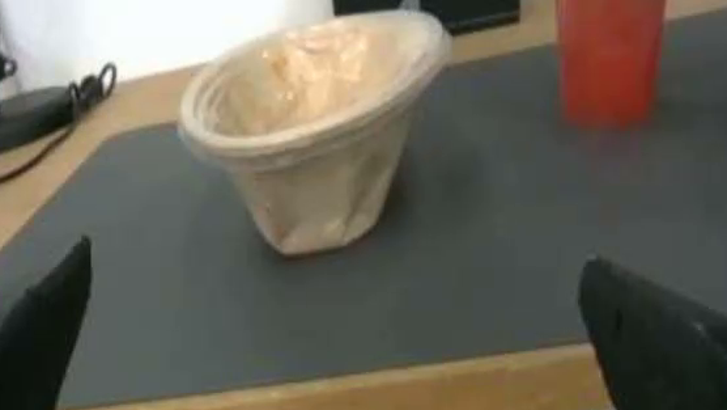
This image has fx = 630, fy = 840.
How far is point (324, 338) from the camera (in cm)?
28.8
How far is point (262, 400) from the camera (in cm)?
26.7
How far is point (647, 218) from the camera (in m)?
0.304
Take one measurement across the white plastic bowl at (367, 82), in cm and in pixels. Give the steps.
True size ≈ 14.1 cm
Edges: (238, 188), (439, 24)
Apparent size = √((439 - 238)² + (188 - 24)²) = 259 px
